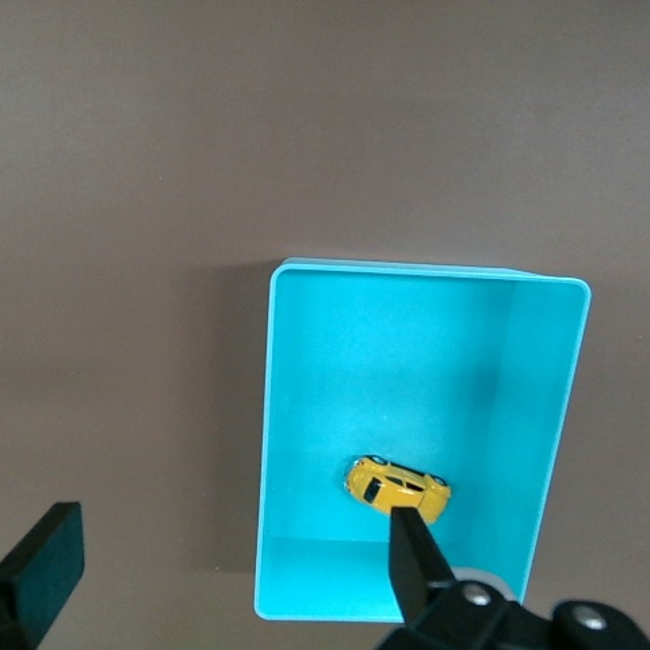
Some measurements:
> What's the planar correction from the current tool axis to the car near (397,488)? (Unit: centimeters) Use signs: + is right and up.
13.1, -13.4
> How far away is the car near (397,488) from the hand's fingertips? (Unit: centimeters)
37.4
